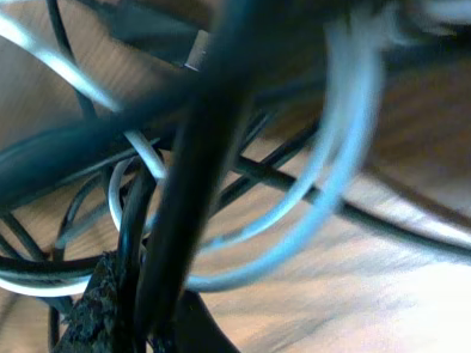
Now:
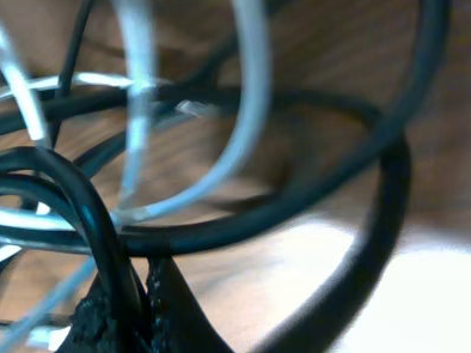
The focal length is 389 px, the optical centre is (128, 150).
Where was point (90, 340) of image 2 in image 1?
on the gripper
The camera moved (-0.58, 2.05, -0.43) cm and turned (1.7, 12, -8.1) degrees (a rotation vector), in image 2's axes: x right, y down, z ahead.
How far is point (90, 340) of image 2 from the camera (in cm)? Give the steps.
Same point in image 1: it moves with the camera, so can't triangulate
Depth by eye: about 6.2 cm
